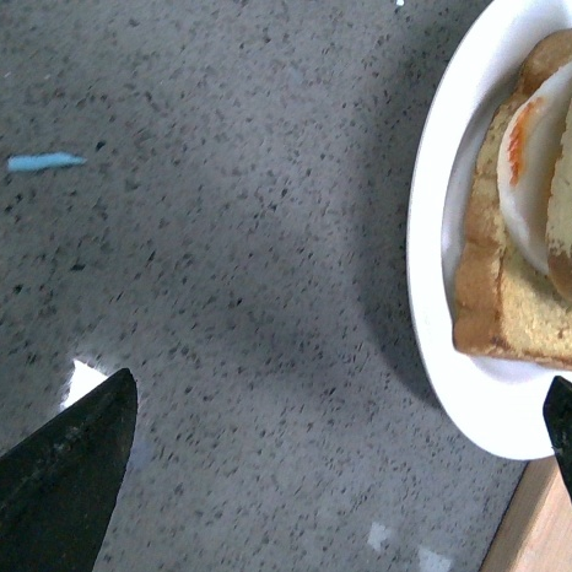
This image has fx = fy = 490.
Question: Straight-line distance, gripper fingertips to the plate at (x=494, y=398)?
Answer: 12.2 cm

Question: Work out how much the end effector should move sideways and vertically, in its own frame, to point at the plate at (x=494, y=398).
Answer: 7.2 cm right, 6.6 cm down

